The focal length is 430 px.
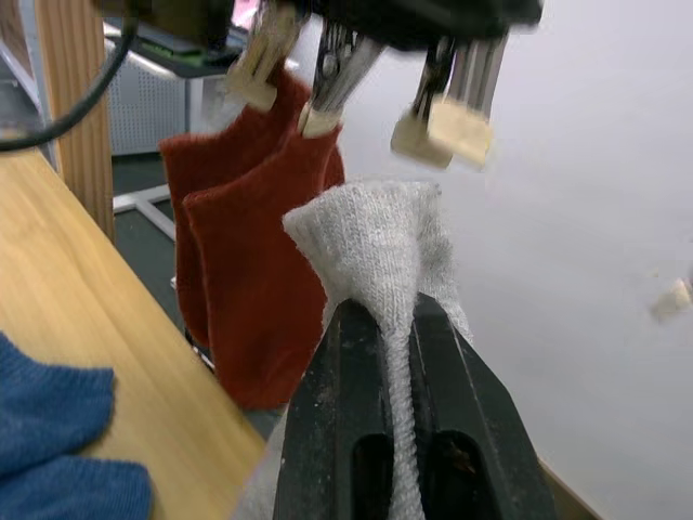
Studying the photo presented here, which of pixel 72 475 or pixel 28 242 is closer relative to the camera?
pixel 72 475

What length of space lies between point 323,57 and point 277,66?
28 mm

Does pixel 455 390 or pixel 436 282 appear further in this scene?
pixel 436 282

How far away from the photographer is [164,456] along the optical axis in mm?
237

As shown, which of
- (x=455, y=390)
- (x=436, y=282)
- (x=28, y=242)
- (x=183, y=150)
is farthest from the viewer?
(x=28, y=242)

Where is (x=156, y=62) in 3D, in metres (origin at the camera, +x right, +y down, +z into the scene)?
(-0.410, -0.419, 0.902)

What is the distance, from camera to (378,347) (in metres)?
0.069

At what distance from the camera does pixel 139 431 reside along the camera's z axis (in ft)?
0.798

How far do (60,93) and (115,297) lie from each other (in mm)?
217

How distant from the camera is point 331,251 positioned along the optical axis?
84mm

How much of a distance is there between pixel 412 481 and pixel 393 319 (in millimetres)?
25

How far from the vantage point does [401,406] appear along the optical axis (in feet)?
0.218

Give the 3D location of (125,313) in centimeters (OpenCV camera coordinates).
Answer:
(-16.5, 4.2, 31.3)

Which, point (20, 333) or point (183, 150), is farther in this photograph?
point (20, 333)

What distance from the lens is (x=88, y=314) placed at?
0.303 m

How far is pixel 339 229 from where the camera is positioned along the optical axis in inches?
3.29

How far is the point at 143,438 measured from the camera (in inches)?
9.49

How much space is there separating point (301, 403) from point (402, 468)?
0.018m

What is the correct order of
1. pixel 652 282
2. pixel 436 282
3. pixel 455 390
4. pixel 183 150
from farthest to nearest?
pixel 652 282 > pixel 183 150 > pixel 436 282 > pixel 455 390

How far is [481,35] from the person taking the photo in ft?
0.312

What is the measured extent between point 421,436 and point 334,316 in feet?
0.082

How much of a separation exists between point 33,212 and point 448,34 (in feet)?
1.380

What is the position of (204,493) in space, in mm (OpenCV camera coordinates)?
(-78, 129, 228)
